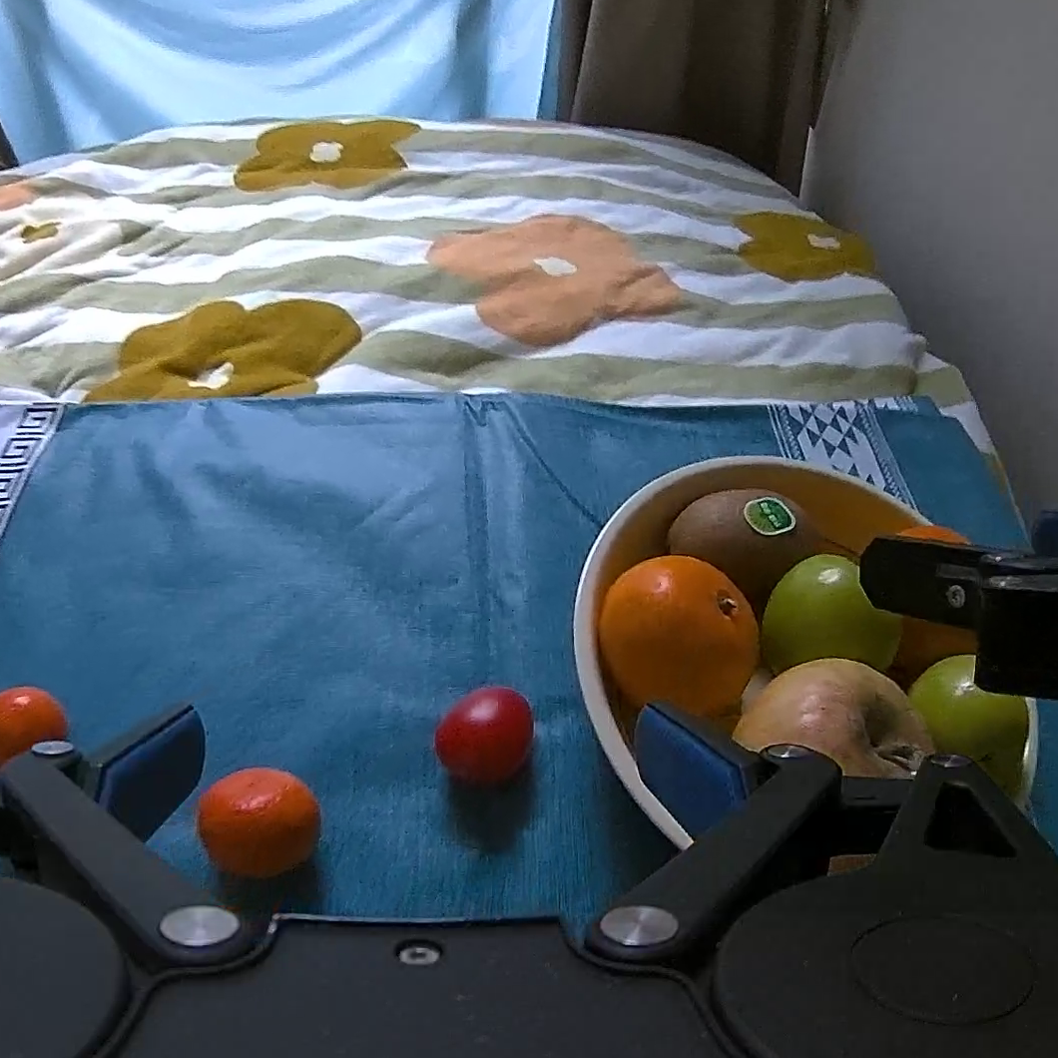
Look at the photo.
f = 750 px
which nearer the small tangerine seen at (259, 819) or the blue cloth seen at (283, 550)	small tangerine
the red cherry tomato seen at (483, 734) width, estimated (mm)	33
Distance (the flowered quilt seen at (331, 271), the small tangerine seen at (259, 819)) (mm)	689
